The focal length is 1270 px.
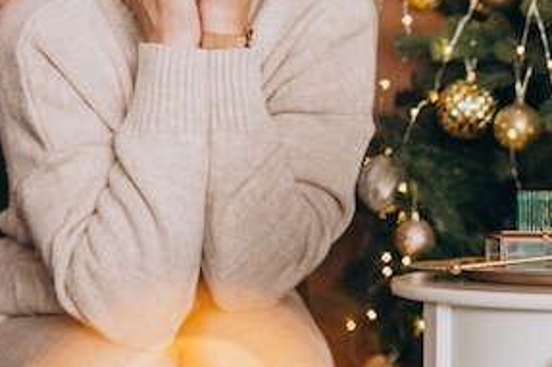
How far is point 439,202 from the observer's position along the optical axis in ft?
5.79

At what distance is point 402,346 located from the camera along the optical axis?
1.80 meters

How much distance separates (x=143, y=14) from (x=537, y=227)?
0.54 metres

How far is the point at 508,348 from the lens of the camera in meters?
1.21

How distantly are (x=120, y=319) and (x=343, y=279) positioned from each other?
555mm

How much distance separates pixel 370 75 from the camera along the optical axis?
1639 millimetres

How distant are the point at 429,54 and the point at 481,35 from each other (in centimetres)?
9

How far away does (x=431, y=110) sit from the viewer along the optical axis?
5.99ft

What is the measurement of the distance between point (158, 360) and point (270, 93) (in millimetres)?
383

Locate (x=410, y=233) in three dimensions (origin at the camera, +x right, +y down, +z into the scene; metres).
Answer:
(0.18, 0.07, 1.72)

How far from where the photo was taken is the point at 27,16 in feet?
5.07

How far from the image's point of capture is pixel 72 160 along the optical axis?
1.47 m

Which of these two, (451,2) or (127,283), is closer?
(127,283)

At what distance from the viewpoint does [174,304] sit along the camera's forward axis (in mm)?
1429

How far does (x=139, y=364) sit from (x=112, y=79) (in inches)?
14.3

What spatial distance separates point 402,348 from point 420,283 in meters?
0.52

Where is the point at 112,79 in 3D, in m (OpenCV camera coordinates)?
(-0.20, -0.13, 1.55)

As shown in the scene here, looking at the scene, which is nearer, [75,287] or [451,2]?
[75,287]

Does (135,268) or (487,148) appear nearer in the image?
(135,268)

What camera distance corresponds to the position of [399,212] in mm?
1785

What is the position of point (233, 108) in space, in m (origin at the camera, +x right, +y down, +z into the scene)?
(-0.05, -0.09, 1.46)
